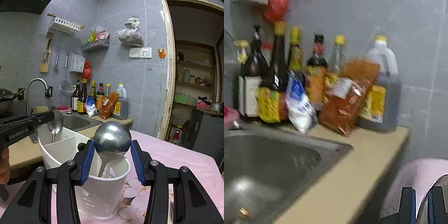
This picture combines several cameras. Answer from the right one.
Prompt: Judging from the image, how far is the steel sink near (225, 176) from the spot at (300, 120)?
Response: 244 mm

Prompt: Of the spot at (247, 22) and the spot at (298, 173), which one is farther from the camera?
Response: the spot at (247, 22)

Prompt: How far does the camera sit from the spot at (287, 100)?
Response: 650 mm

